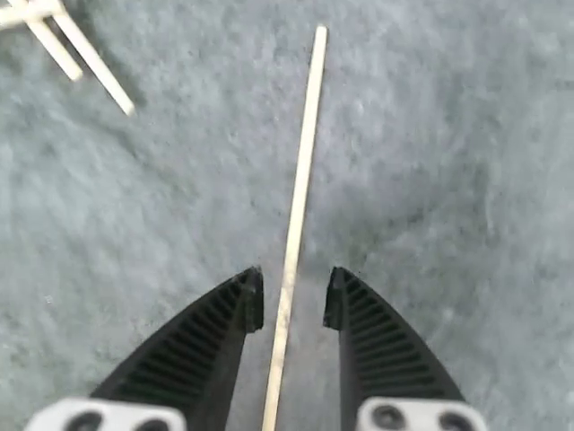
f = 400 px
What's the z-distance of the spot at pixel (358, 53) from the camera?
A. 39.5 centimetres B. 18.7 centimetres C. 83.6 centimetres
B
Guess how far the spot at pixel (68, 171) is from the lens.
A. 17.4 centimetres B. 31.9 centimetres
A
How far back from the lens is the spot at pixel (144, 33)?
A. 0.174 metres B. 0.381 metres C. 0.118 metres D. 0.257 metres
A
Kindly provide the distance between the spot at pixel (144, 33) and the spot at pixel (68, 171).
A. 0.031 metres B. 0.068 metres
B
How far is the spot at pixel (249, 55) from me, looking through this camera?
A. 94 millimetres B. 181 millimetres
B
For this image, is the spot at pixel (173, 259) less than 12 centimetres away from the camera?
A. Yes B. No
B
